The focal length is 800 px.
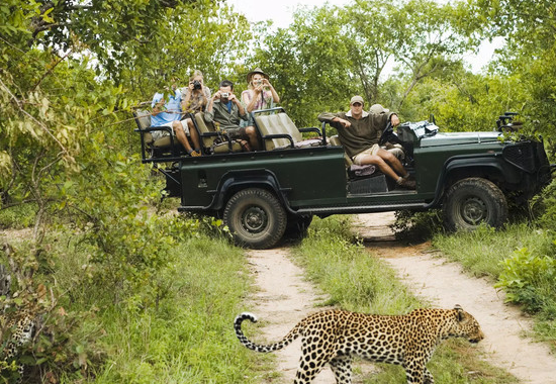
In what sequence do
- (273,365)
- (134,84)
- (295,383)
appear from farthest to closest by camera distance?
(134,84) → (273,365) → (295,383)

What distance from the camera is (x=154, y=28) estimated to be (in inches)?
320

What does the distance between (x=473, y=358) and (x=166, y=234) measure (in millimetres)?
2919

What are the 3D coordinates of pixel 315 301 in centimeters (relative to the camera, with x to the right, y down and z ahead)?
(40, 116, 852)

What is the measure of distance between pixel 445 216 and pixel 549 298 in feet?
13.2

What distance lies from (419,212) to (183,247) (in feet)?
13.4

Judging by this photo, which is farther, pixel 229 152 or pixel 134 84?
pixel 134 84

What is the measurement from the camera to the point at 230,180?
12300 millimetres

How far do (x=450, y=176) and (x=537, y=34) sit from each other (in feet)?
7.63

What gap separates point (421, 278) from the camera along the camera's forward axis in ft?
31.1

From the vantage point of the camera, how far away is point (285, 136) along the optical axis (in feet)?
38.4

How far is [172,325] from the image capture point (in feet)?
23.5

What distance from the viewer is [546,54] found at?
415 inches

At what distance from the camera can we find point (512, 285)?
8017 mm

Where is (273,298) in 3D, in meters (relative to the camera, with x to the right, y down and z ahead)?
(-0.05, 1.18, 8.86)

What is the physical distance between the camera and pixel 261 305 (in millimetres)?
8511

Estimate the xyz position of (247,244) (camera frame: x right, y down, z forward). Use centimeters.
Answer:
(-48, 80, 1242)

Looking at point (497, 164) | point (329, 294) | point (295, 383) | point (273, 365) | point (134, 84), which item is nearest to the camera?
point (295, 383)

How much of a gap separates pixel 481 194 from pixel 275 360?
544 cm

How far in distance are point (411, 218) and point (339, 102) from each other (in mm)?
8900

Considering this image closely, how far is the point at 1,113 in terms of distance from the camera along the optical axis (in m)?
5.79

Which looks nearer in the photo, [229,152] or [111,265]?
[111,265]
